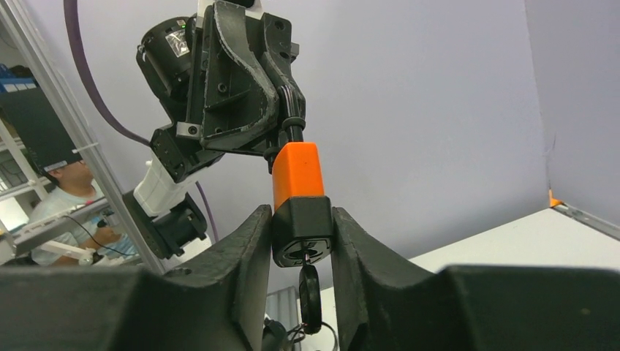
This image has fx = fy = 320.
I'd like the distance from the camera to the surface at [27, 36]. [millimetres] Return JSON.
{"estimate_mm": 608}
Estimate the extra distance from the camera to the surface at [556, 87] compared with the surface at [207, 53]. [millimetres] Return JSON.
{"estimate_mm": 500}
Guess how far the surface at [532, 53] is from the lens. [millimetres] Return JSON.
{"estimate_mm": 743}
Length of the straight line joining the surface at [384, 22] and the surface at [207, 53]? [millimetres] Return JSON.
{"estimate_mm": 584}
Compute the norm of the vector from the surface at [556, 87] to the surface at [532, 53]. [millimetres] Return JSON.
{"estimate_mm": 98}
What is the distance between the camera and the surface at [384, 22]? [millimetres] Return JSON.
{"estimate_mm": 691}
